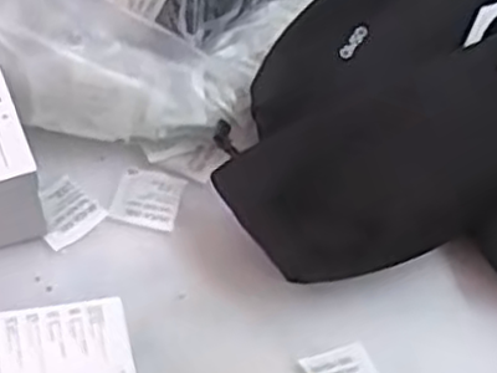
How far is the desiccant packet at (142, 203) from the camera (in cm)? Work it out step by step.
Opposite edges: (115, 190), (179, 207)
Physical size ≈ 4.0 cm
Size in pixels = sqrt((179 - 115)^2 + (207 - 190)^2) = 66 px
Focal length ≈ 890 px
Depth = focal length * physical size / size in pixels = 890 * 4.0 / 66 = 53.9 cm
